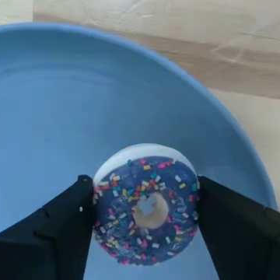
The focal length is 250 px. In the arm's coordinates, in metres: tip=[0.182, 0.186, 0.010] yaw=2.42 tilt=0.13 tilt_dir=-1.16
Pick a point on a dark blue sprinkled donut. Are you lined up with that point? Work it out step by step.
Dark blue sprinkled donut: at (144, 204)
Where the gripper would land: (144, 184)
Gap right in the image ≈ 0.000 m
Gap up in the image ≈ 0.001 m
Image right, in the arm's axes = (cos(yaw), sin(yaw)) = (cos(2.42), sin(2.42)) = (-0.751, 0.661)
Image up, in the arm's axes = (-sin(yaw), cos(yaw)) = (-0.661, -0.751)
Move = gap right × image right + gap up × image up = 0.000 × (-0.751, 0.661) + 0.001 × (-0.661, -0.751) = (-0.001, -0.001) m
New position = tip + move = (0.182, 0.186) + (-0.001, -0.001) = (0.181, 0.185) m
Length of the move = √((-0.001)² + (-0.001)²) = 0.001 m
Lined up (within 0.02 m)? 0.001 < 0.02, so yes
